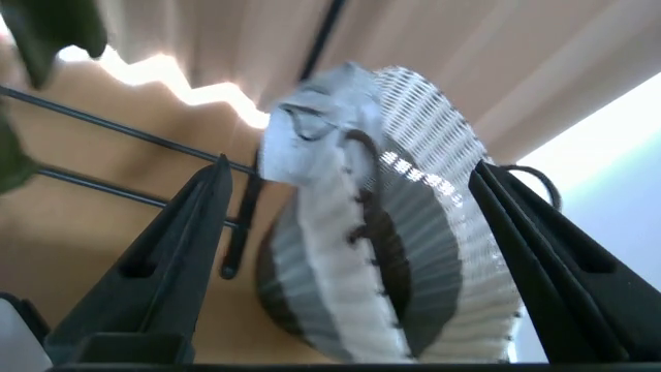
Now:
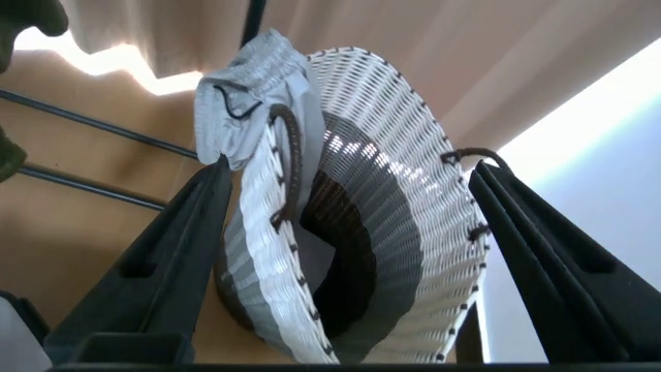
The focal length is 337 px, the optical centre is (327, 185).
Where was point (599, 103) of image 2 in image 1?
[622, 117]
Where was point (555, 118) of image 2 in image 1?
[576, 129]
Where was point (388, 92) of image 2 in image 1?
[428, 109]
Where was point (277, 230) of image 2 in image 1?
[351, 245]
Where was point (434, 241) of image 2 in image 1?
[473, 251]
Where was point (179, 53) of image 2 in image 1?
[216, 66]
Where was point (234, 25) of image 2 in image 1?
[273, 40]
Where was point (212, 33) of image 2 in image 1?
[250, 48]
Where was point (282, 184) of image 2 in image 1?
[357, 204]
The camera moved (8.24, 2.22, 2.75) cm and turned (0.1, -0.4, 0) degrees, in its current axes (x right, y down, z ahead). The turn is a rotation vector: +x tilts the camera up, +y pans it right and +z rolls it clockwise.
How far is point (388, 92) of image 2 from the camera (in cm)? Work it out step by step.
Same point in image 1: (428, 109)
Lens distortion: small
Without the rotation = (428, 109) rotated by (-0.1, 0.4, 0) degrees = (431, 109)
Parallax in x = 431 - 388 = 43 px
Pixels from centre = 431 - 327 = 104 px
Depth = (focal length × move right - pixels from centre × move ahead) / parallax = (337 × 8.24 - 104 × 2.75) / 43 = (2776.88 - 286) / 43 = 2490.88 / 43 = 57.9 cm
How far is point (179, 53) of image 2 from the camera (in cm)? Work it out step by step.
Same point in image 1: (216, 66)
Lens distortion: small
Without the rotation = (216, 66) rotated by (-0.1, 0.4, 0) degrees = (219, 67)
Parallax in x = 219 - 179 = 40 px
Pixels from centre = 219 - 327 = -108 px
Depth = (focal length × move right - pixels from centre × move ahead) / parallax = (337 × 8.24 - (-108) × 2.75) / 40 = (2776.88 - (-297)) / 40 = 3073.88 / 40 = 76.8 cm
